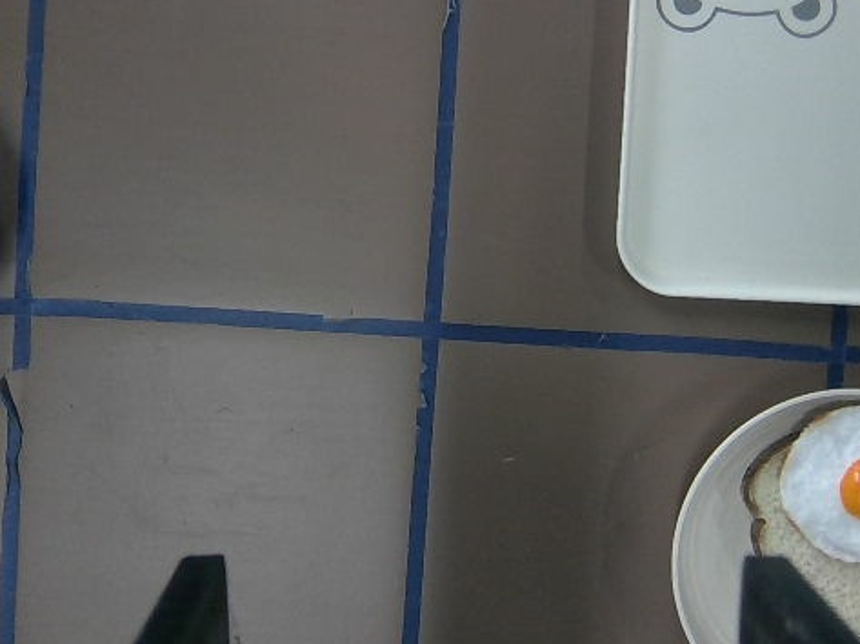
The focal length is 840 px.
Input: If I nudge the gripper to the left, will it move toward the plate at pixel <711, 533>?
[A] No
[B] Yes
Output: [A]
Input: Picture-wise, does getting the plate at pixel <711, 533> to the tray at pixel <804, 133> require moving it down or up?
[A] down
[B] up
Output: [B]
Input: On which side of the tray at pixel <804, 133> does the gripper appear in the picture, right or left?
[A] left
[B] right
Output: [A]
